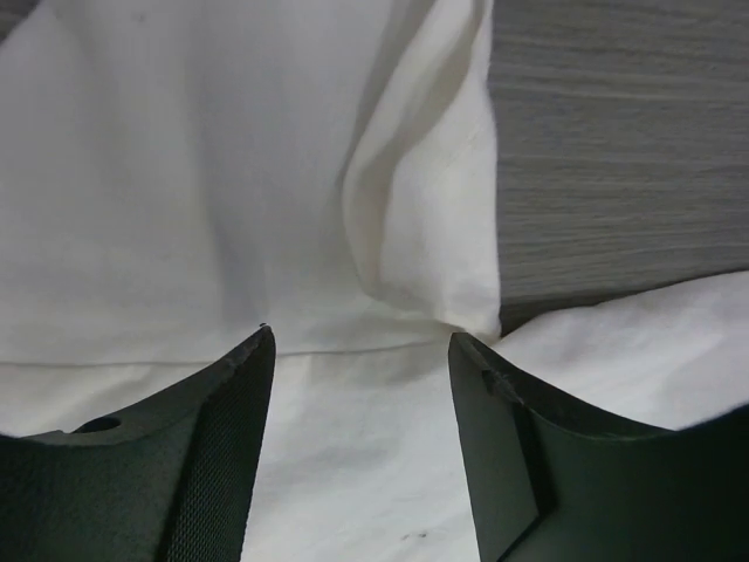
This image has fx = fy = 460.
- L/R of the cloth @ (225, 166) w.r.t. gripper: Left
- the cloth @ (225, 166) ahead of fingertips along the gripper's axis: 1.3 inches
